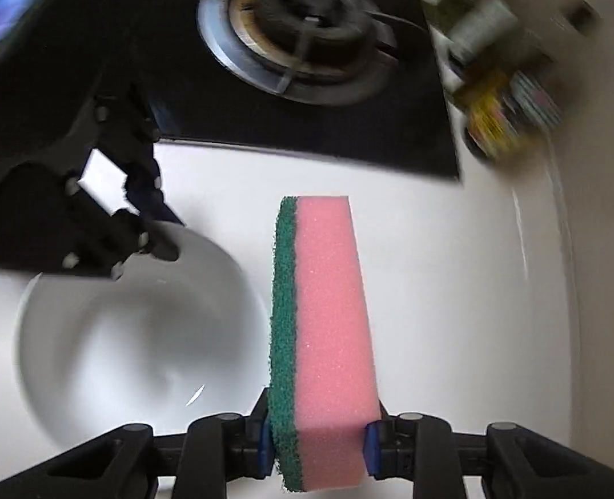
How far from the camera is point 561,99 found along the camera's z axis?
15.69 inches

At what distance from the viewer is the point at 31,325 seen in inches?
9.68

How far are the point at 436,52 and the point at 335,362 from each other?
46.8 cm

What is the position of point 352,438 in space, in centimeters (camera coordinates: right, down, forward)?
(1.2, 5.1, 10.7)

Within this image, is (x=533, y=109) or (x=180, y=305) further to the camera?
(x=533, y=109)

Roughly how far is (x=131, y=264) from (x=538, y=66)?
44.2cm

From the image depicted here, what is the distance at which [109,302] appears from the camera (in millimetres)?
287

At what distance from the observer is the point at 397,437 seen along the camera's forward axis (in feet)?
0.311

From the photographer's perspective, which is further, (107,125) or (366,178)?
(366,178)

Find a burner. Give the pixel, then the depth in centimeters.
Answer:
(297, 29), 36.0 centimeters

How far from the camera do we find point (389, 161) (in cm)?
40.4

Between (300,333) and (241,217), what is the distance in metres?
0.232

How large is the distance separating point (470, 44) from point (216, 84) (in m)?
0.290

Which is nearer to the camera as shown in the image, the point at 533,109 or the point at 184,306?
the point at 184,306

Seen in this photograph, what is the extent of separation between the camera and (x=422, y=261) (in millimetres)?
392

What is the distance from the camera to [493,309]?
0.409 m

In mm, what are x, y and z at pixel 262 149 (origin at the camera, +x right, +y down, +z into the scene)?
(-39, -87, 364)

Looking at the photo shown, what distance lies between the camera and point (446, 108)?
449 millimetres
